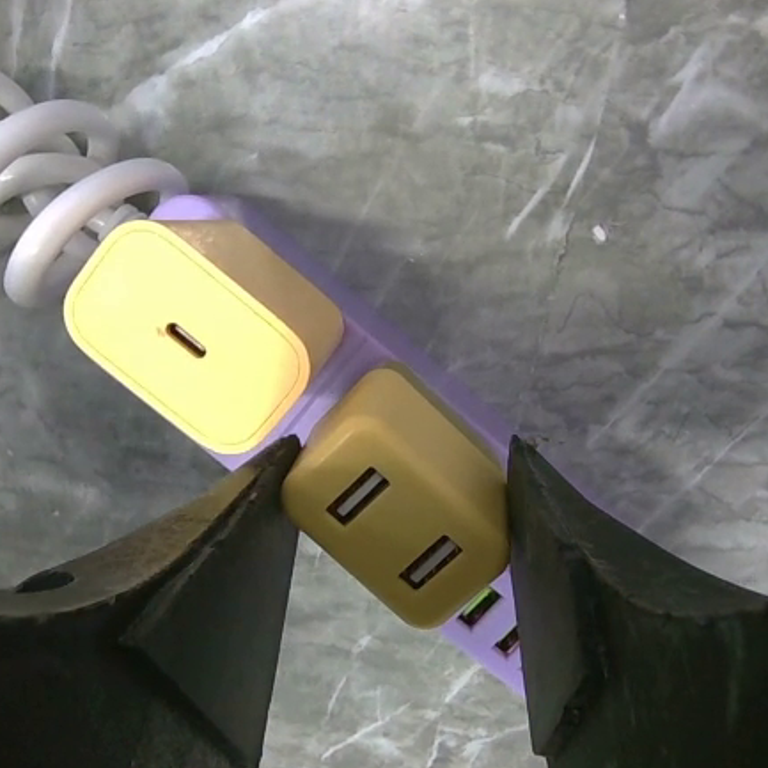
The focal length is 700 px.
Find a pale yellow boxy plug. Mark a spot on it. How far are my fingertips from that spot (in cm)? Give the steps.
Where the fingertips would meet: pixel (402, 459), depth ≈ 14.9 cm
Pale yellow boxy plug: pixel (190, 313), depth ≈ 12.0 cm
Forward = object depth − fingertip depth = 12.0 − 14.9 = -2.9 cm
Right of the fingertips ≈ -3.5 cm
Down from the fingertips ≈ -2.9 cm
Total distance = √(forward² + right² + down²) = √((-2.9)² + (-3.5)² + (-2.9)²) = 5.4 cm
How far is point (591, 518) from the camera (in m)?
0.100
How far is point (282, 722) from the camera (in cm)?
27.1
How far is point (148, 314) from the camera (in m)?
0.120
